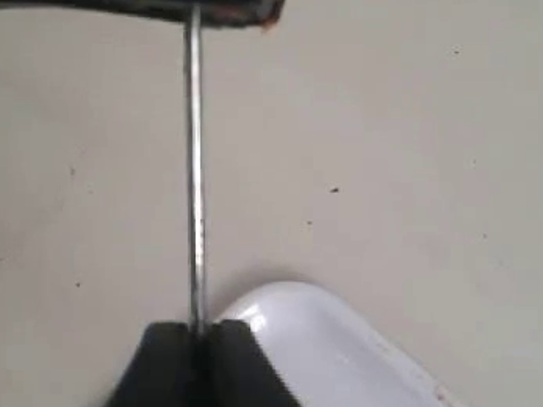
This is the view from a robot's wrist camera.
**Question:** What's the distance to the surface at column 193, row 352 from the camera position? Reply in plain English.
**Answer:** The z-distance from the camera to the surface at column 193, row 352 is 11 centimetres.

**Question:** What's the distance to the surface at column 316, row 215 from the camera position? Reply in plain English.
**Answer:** The z-distance from the camera to the surface at column 316, row 215 is 36 centimetres.

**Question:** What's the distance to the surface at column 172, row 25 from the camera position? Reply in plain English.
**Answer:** The z-distance from the camera to the surface at column 172, row 25 is 47 centimetres.

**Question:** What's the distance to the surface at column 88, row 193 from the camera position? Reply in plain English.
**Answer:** The z-distance from the camera to the surface at column 88, row 193 is 40 centimetres.

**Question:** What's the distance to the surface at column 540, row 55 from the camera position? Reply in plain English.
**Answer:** The z-distance from the camera to the surface at column 540, row 55 is 38 centimetres.

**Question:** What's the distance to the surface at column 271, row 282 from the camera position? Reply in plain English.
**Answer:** The z-distance from the camera to the surface at column 271, row 282 is 34 centimetres.

